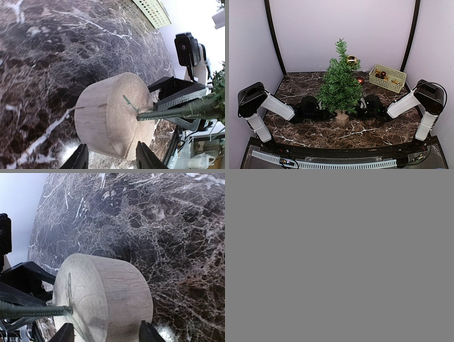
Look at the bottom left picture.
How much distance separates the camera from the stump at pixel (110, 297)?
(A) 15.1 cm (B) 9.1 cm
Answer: B
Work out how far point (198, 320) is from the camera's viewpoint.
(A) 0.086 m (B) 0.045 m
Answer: A
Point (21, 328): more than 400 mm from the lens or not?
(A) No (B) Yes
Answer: B
